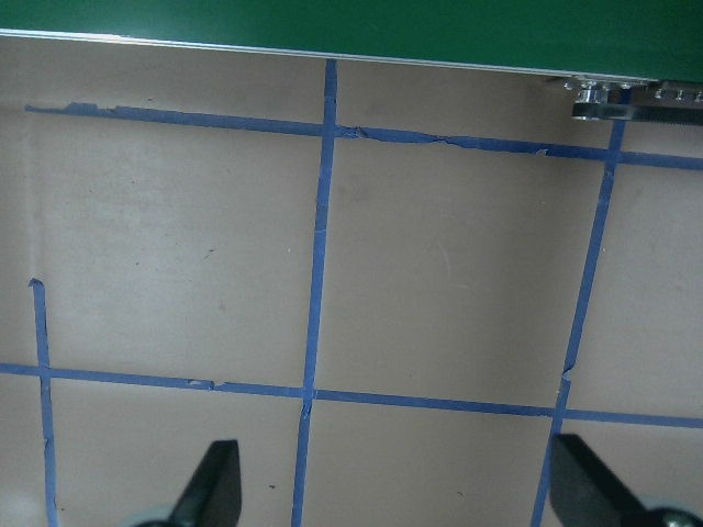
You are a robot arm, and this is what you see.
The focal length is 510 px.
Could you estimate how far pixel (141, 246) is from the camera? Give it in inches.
About 17.6 in from the camera.
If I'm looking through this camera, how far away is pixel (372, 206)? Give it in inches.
Close to 17.2 in.
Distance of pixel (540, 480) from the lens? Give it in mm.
I'd say 503 mm.
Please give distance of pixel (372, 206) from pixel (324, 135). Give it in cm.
About 7.2 cm.
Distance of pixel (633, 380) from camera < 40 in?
Yes.
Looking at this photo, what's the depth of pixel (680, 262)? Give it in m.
0.449 m from the camera.
